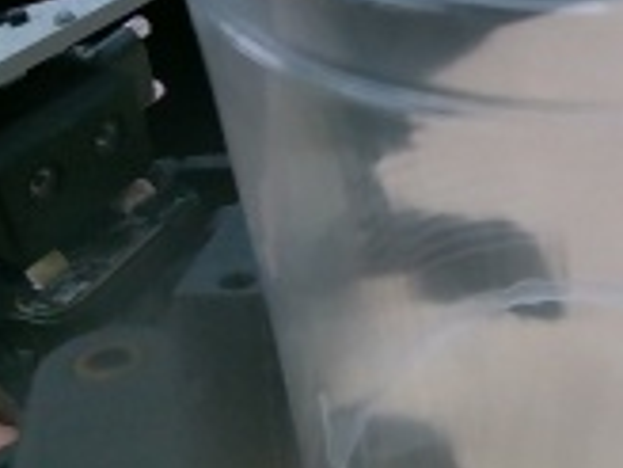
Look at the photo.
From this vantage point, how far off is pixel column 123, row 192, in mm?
Close to 228 millimetres.
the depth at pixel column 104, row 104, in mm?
I'd estimate 216 millimetres.
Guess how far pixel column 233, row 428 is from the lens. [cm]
Its depth is about 8.2 centimetres.
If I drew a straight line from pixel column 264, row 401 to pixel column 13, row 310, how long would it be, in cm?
My estimate is 13.9 centimetres.
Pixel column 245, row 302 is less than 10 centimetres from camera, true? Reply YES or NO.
YES
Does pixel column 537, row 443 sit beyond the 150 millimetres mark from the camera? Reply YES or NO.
NO
